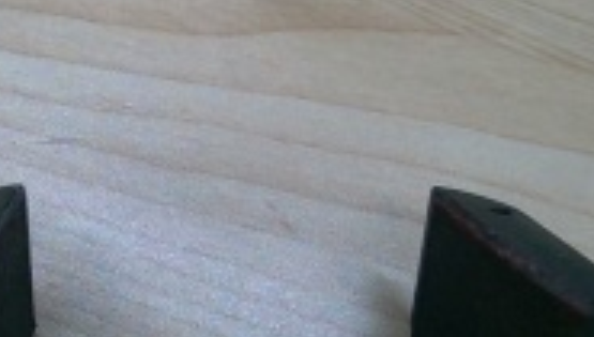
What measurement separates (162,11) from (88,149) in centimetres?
3.6

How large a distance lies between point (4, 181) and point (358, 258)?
0.06m

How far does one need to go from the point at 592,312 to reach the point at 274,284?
2.08 inches

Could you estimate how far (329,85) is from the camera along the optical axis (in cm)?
13.7

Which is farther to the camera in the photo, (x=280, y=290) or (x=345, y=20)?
(x=345, y=20)

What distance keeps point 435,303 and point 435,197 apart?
0.045 feet

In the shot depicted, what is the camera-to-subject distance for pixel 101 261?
110 mm

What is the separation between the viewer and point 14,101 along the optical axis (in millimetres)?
124

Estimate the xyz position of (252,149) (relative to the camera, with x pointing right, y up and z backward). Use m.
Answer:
(-0.009, 0.003, -0.127)

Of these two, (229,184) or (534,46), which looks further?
(534,46)

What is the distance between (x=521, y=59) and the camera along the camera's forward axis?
148 millimetres

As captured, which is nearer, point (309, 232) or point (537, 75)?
point (309, 232)

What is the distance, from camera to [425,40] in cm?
14.7

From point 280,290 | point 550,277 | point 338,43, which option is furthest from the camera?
point 338,43

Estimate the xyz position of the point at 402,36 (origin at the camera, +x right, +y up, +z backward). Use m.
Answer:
(0.020, 0.026, -0.146)

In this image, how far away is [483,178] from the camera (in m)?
0.13

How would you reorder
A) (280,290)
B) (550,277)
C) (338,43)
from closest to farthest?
(550,277)
(280,290)
(338,43)

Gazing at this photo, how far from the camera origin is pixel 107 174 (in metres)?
0.12

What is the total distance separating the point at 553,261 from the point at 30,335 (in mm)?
72

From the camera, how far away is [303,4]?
5.80 inches

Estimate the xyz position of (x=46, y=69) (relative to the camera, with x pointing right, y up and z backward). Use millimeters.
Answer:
(-48, 19, -129)

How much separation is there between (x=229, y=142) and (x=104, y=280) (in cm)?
3.4

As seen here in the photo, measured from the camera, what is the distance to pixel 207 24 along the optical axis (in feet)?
0.46
